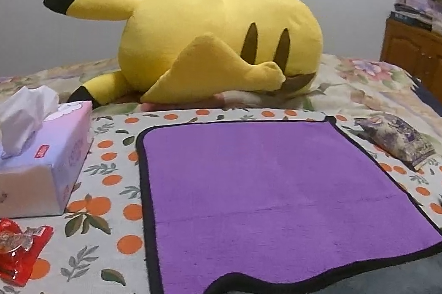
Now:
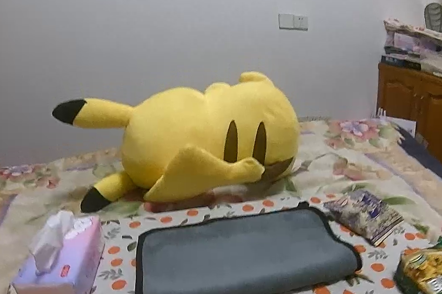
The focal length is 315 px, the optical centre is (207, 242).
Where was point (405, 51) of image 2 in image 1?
[416, 10]
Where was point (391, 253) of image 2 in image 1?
[431, 181]
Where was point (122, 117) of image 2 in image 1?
[126, 7]
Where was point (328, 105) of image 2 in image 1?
[331, 50]
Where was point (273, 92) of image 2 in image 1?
[298, 3]
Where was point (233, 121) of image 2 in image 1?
[253, 24]
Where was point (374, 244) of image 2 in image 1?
[413, 168]
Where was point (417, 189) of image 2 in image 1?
[438, 132]
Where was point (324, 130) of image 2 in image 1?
[335, 63]
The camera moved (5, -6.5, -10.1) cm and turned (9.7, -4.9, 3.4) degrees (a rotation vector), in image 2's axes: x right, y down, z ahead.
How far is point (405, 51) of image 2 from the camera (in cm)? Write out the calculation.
Match in image 1: (416, 10)
Lens distortion: too large to triangulate
Estimated depth ≈ 127.5 cm
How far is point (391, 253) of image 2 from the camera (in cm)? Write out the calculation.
Match in image 1: (431, 181)
Lens distortion: too large to triangulate
Estimated depth ≈ 43.7 cm
